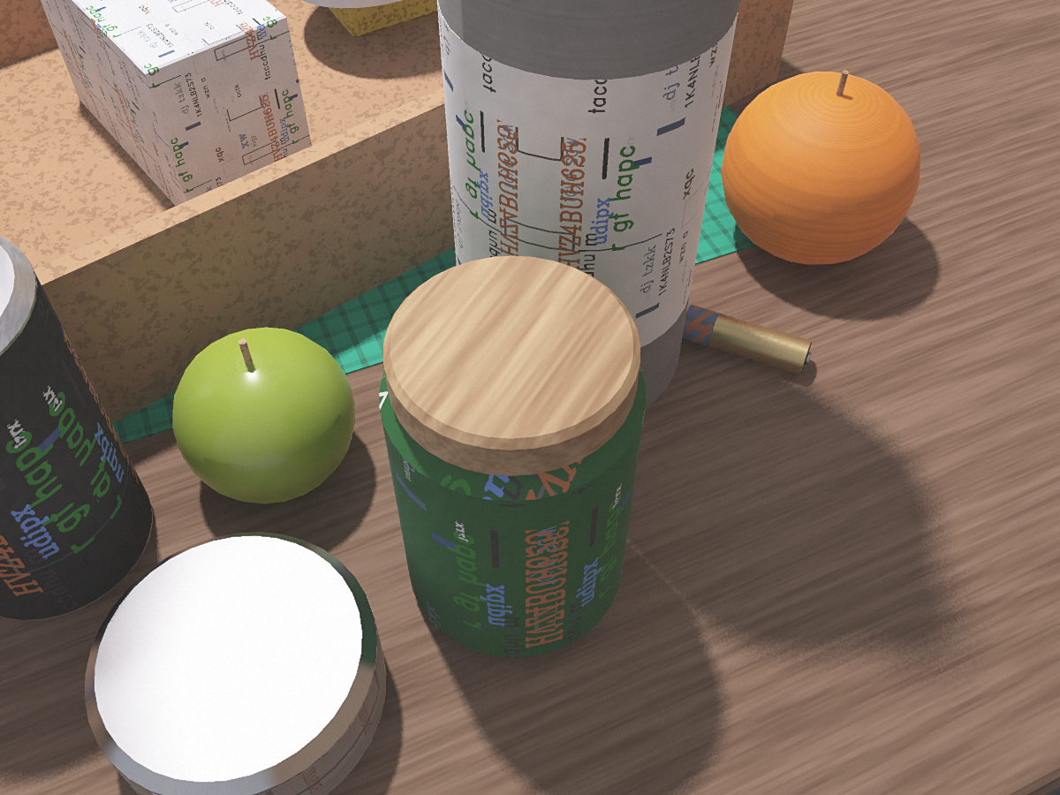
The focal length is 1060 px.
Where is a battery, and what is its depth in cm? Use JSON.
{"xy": [746, 339], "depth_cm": 41.6}
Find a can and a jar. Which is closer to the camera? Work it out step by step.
Can: pixel (238, 671), depth: about 30.5 cm
Jar: pixel (513, 449), depth: about 25.5 cm
Comparison: 25.5 < 30.5
Closer: jar
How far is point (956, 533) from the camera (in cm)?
37.5
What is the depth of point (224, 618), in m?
0.315
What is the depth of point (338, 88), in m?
0.533
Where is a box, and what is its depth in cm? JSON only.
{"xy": [186, 85], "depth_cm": 42.0}
